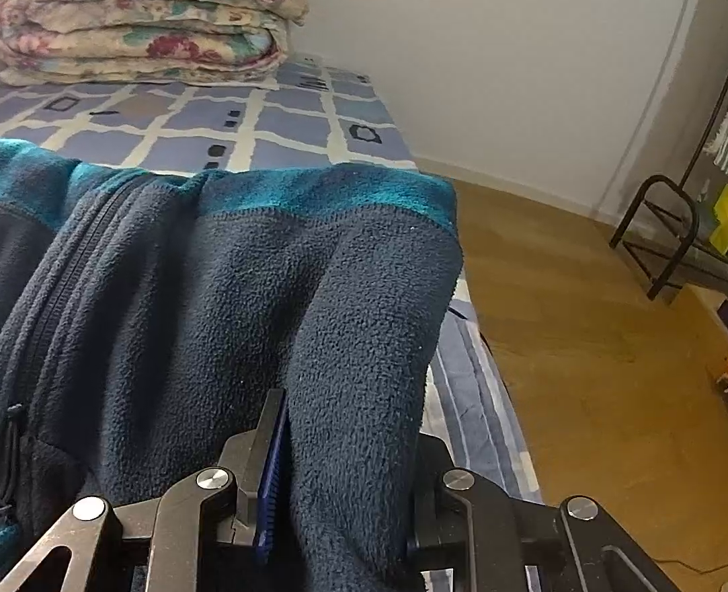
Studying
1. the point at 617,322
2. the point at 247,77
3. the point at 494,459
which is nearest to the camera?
the point at 494,459

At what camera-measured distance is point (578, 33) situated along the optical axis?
4.310 ft

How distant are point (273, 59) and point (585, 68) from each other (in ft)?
4.689

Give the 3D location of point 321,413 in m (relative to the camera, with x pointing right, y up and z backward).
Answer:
(-0.009, -0.026, -0.087)

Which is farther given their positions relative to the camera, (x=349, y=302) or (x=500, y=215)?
(x=500, y=215)

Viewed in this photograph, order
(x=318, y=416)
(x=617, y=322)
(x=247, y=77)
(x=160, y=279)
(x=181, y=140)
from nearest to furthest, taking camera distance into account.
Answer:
(x=318, y=416), (x=160, y=279), (x=181, y=140), (x=247, y=77), (x=617, y=322)

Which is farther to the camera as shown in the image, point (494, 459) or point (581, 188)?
point (581, 188)

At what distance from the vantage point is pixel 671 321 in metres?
1.356

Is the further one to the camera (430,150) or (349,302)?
(430,150)

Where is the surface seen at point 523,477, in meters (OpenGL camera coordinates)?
(0.107, -0.119, -0.240)

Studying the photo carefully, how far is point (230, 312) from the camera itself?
0.410 ft

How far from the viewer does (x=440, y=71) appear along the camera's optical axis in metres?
1.394

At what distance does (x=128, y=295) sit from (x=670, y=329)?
5.779 feet

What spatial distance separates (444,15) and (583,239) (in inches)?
42.65

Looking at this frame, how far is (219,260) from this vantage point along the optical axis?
0.136 meters

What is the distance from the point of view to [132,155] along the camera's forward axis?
1.479ft

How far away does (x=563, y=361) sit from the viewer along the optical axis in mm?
961

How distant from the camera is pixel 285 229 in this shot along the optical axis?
14.1cm

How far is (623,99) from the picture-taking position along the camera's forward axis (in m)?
1.531

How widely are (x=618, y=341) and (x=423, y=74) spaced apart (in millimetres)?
1158

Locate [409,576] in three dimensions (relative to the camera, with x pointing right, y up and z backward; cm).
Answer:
(1.0, -5.6, -6.9)

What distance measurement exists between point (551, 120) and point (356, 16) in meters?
0.953

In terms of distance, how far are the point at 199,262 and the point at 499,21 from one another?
164.1cm
